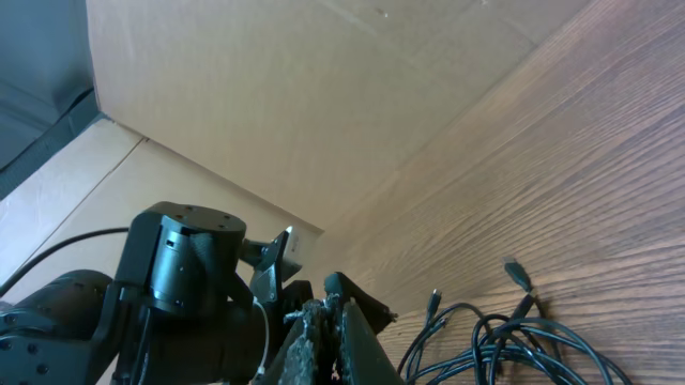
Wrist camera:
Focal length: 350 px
Between the point at (23, 168) and the point at (572, 51), the one that comes first in depth is the point at (572, 51).
The point at (663, 295) appears at a camera distance of 243 millimeters.
Between the point at (50, 141) and the point at (215, 58), the more distant from the lens is the point at (50, 141).
In camera coordinates, the point at (183, 276) has a depth of 214 millimeters.
The point at (373, 279) lies at roughly 665 millimeters from the camera.
distance from the point at (183, 276) to the point at (50, 141) is roughly 3853 millimeters
The distance of the point at (373, 279) from the point at (663, 295) is about 462 millimeters.
